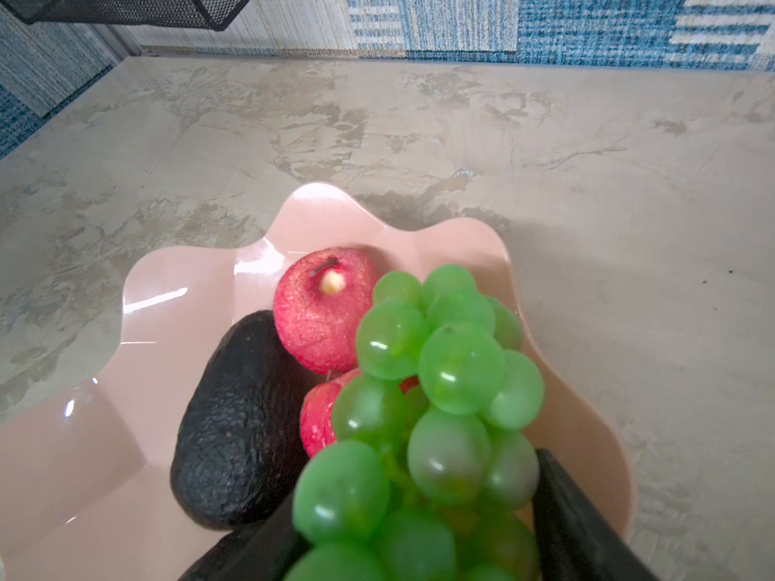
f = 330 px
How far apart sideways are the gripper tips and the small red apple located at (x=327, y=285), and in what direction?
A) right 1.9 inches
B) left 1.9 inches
B
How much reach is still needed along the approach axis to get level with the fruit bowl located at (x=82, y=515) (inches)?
1.1 inches
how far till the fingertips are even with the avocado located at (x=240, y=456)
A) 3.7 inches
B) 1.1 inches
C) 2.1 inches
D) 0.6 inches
B
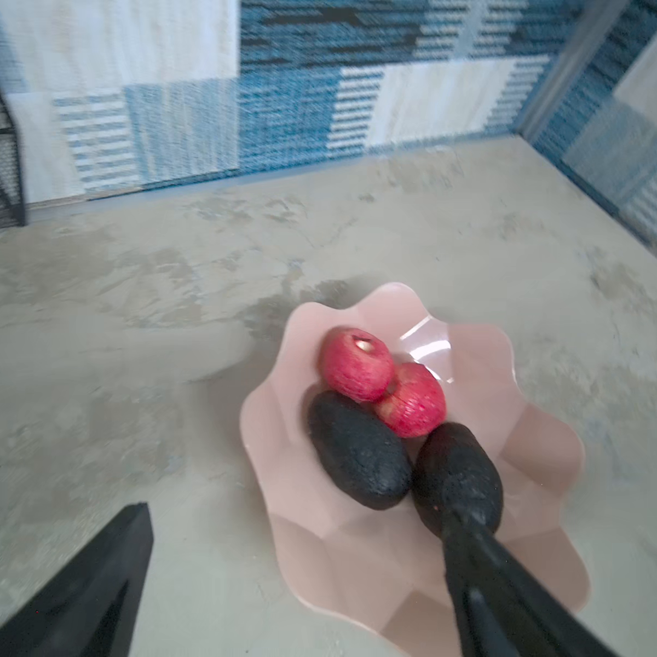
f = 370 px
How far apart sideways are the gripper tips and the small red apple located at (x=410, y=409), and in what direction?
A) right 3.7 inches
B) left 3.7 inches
A
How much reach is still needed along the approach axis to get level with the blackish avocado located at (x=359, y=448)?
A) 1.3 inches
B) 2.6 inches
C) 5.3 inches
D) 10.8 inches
C
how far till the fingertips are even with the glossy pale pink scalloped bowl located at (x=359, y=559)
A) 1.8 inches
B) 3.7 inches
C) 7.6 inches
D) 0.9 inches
B
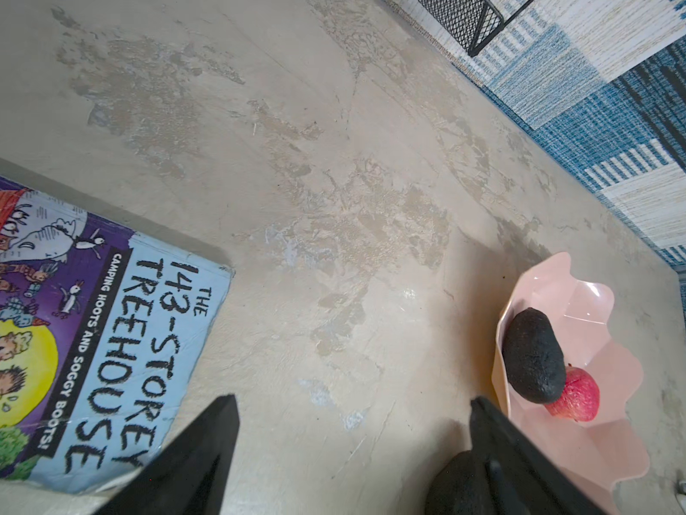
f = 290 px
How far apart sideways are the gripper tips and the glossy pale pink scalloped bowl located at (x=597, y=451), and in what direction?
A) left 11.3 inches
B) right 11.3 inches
B
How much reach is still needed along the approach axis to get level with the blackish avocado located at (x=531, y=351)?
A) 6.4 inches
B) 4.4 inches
A
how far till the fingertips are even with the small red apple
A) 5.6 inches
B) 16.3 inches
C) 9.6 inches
A
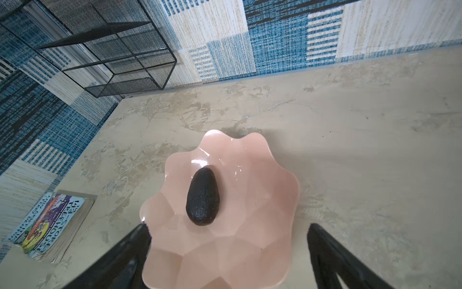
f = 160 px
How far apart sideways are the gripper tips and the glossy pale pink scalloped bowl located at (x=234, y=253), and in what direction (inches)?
Right 0.5 inches
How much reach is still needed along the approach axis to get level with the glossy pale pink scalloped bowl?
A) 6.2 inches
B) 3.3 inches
B
